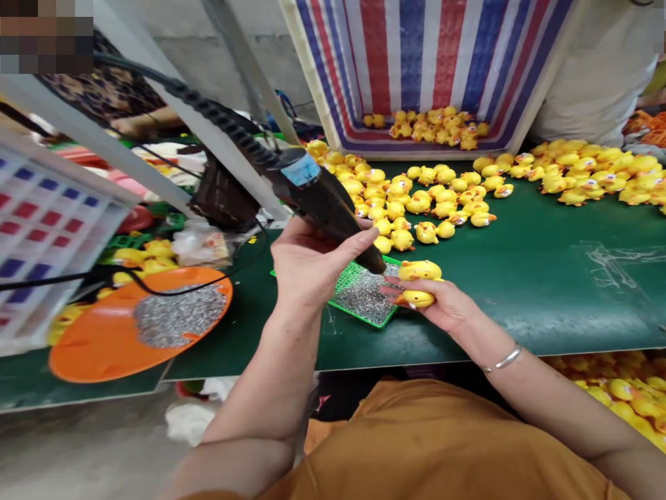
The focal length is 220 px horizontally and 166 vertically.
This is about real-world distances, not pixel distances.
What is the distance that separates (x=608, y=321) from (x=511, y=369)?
26.0 centimetres

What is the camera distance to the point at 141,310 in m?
0.53

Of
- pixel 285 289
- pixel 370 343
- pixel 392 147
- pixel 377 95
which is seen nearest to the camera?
pixel 285 289

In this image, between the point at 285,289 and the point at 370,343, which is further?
the point at 370,343

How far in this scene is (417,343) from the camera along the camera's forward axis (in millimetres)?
322

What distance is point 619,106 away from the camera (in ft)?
1.34

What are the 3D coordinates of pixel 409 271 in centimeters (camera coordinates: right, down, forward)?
(10.2, 4.0, 28.4)

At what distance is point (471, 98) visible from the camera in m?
0.77

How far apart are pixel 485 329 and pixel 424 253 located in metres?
0.25

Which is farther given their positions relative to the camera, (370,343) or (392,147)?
(392,147)

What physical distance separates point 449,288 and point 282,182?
9.09 inches

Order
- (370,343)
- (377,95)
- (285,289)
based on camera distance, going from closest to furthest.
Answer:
(285,289) → (370,343) → (377,95)

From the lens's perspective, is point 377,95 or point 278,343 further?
point 377,95

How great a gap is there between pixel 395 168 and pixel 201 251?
0.64 metres

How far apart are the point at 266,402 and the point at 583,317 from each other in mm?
471

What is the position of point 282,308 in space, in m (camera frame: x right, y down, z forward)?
(-0.039, 0.068, 0.217)

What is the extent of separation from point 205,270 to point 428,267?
1.459 feet

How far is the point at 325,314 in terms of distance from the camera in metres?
0.41

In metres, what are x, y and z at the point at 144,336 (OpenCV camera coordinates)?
(-0.295, 0.193, 0.492)

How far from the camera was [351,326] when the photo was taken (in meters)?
0.38

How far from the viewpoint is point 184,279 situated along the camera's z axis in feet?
1.80

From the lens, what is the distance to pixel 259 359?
0.797ft

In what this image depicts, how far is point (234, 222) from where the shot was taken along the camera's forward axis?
55.8 cm
